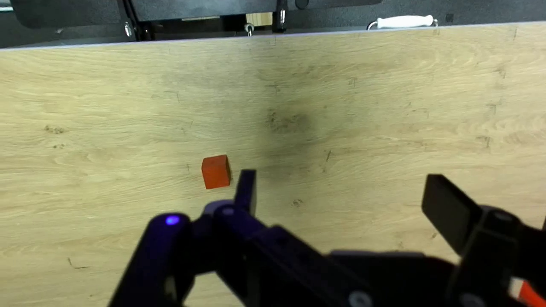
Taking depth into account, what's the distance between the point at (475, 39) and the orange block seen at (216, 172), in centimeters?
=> Roughly 46 cm in a straight line.
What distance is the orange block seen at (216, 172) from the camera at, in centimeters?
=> Estimated at 51 cm.
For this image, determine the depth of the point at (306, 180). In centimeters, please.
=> That's 55 cm.
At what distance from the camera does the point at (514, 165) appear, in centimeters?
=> Around 60 cm.
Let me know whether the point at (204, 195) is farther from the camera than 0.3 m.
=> Yes
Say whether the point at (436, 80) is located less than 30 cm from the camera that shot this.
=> No
